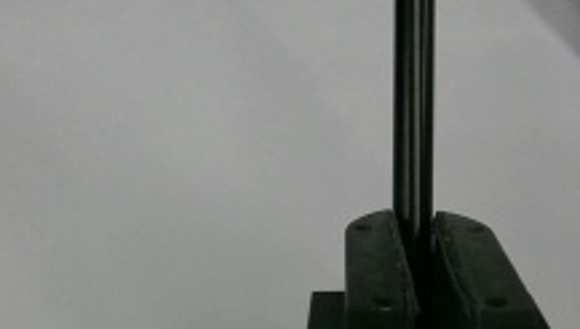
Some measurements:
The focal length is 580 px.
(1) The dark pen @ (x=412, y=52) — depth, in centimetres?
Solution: 8.7 centimetres
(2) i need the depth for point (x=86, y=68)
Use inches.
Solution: 9.5 inches
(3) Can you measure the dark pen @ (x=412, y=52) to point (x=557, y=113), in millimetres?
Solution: 142 millimetres
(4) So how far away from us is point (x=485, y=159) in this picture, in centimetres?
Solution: 20.3 centimetres
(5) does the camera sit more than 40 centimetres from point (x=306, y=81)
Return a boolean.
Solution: False
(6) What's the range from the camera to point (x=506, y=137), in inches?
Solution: 8.0 inches
